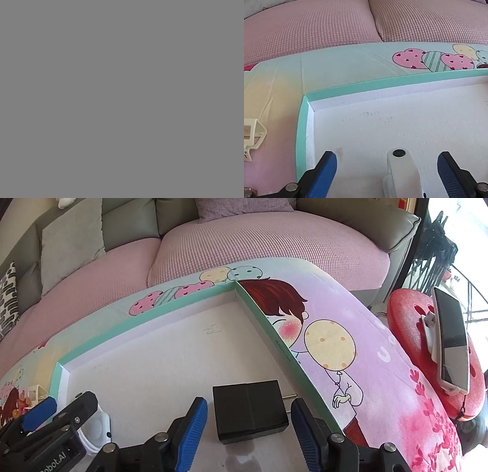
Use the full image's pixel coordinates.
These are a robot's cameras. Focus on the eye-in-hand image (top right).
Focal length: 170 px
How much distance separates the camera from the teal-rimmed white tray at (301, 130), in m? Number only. 0.155
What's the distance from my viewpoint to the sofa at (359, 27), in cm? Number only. 38.7
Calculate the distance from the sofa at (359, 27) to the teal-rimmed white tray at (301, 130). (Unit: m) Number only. 0.314
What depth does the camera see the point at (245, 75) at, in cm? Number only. 26.8
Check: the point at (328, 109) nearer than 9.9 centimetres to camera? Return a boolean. false
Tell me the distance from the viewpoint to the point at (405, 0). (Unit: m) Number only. 0.498
